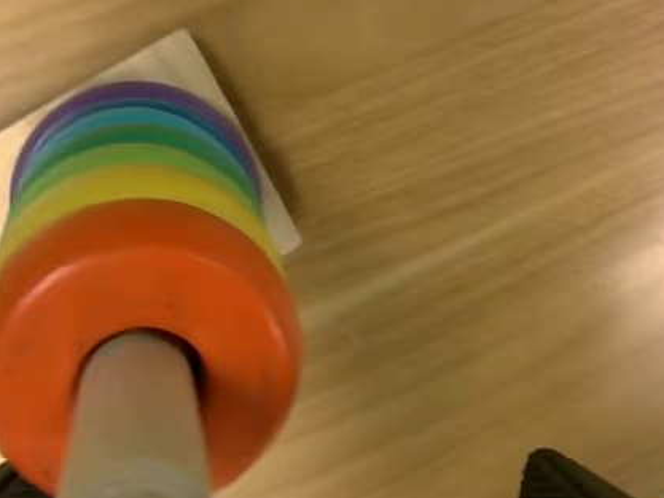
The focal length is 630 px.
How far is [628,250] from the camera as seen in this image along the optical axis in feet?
0.953

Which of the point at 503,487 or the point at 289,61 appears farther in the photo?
the point at 503,487

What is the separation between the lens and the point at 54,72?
207 mm

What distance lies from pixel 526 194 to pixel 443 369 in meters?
0.084

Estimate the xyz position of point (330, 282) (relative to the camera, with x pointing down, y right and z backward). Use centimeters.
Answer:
(1.4, -0.1, -25.5)

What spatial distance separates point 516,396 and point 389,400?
0.208 feet

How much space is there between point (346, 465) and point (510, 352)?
0.090 metres

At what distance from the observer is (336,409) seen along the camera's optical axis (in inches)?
10.67

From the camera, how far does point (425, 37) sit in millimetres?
240

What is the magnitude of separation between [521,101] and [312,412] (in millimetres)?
155

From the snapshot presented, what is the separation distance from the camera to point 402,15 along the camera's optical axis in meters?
0.235

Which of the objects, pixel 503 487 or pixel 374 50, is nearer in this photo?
pixel 374 50

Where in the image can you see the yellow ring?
(137, 185)

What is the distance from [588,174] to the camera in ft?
0.900

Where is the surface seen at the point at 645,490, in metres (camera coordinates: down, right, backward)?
(0.128, 0.165, -0.335)

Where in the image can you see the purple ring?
(217, 121)

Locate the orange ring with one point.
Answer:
(31,360)

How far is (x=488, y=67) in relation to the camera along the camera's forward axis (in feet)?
0.818

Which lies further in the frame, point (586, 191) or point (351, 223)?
point (586, 191)

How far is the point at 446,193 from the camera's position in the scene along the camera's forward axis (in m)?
0.258
